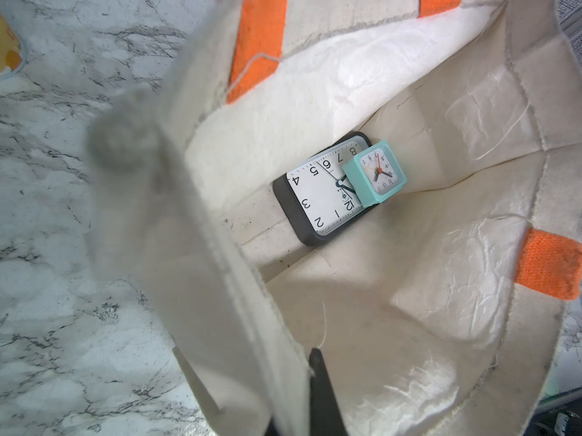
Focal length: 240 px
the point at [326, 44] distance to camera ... 12 cm.
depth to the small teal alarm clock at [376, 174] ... 29 cm.
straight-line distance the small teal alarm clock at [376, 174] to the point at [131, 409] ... 34 cm.
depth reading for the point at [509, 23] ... 18 cm.
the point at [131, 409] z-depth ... 23 cm.
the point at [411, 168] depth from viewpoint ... 30 cm.
